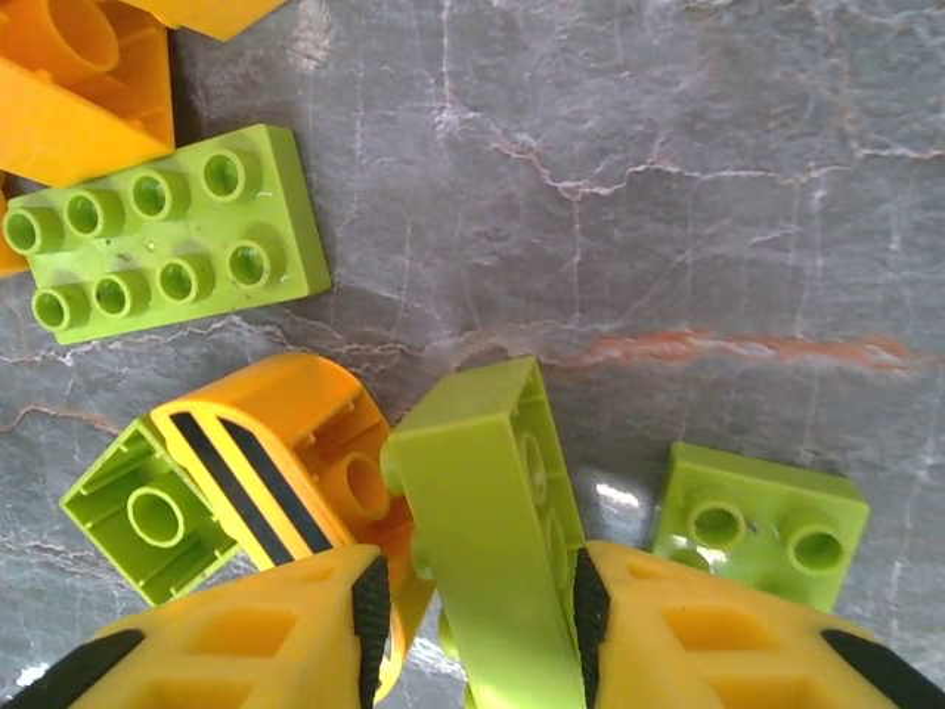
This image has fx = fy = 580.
[request] If the gripper moves left in the camera's view, relative to the green brick at (775, 528) is it heading toward it or away from it?
[reply] away from it
[request] Suppose the arm on whichever side of the frame is closer handles the green brick at (775, 528). Is that the left-side arm?
[reply] no
[request] Were the green lego at (198, 232) exchanged with an item placed at the very middle of the picture, in which direction, left or right, would the green lego at (198, 232) be carried?
[reply] right
[request] Scanning the photo bottom row first and moving up, which gets encountered later, the green lego at (198, 232) or the green brick at (775, 528)?
[reply] the green lego
